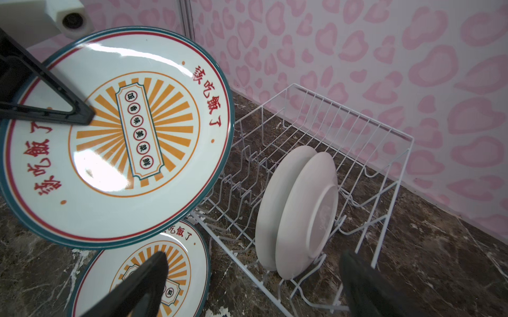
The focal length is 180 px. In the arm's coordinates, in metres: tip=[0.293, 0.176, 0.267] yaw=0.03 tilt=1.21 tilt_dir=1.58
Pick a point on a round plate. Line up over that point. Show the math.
Round plate: pixel (101, 183)
Going straight down, the gripper lands at: (241, 309)
Gap right in the picture ≈ -0.132 m
Gap up in the picture ≈ 0.068 m
Picture right, in the arm's axes = (cos(yaw), sin(yaw)) = (cos(0.03), sin(0.03)) = (1.000, 0.030)
Picture up, in the arm's axes = (-sin(yaw), cos(yaw)) = (-0.030, 1.000)
Move = gap right · picture right + gap up · picture up = -0.132 · (1.000, 0.030) + 0.068 · (-0.030, 1.000) = (-0.134, 0.064) m
New position = tip + move = (0.293, 0.176) + (-0.134, 0.064) = (0.159, 0.240) m
Distance to move = √((-0.134)² + 0.064²) = 0.148 m
Lined up to begin with (within 0.02 m)? 0.148 ≥ 0.02, so no
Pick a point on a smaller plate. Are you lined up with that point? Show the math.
Smaller plate: pixel (307, 218)
Going straight down, the gripper lands at: (241, 309)
Gap right in the picture ≈ 0.081 m
Gap up in the picture ≈ 0.078 m
Picture right, in the arm's axes = (cos(yaw), sin(yaw)) = (cos(0.03), sin(0.03)) = (1.000, 0.030)
Picture up, in the arm's axes = (-sin(yaw), cos(yaw)) = (-0.030, 1.000)
Move = gap right · picture right + gap up · picture up = 0.081 · (1.000, 0.030) + 0.078 · (-0.030, 1.000) = (0.079, 0.080) m
New position = tip + move = (0.293, 0.176) + (0.079, 0.080) = (0.372, 0.256) m
Distance to move = √(0.079² + 0.080²) = 0.112 m
Lined up (within 0.02 m)? 0.112 ≥ 0.02, so no
